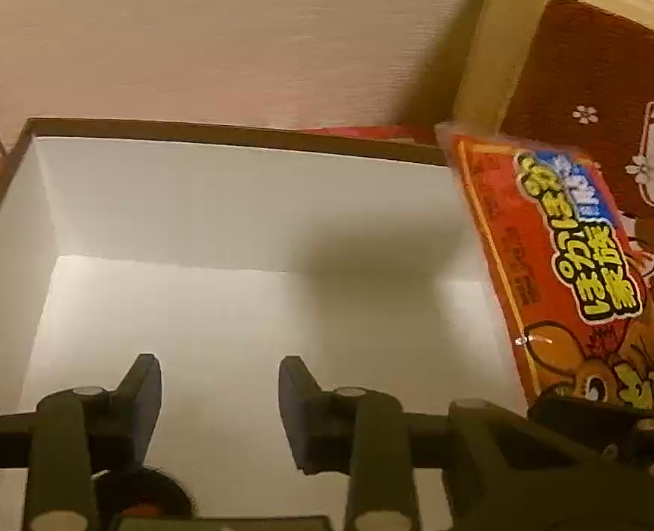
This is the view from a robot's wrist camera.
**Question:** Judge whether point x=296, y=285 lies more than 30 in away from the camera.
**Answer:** no

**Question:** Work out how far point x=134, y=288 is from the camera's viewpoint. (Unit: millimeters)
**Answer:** 348

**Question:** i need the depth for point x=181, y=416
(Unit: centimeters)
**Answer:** 30

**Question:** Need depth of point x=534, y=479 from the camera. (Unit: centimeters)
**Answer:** 7

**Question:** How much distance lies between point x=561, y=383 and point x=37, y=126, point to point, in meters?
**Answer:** 0.29

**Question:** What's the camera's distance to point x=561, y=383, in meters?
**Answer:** 0.17

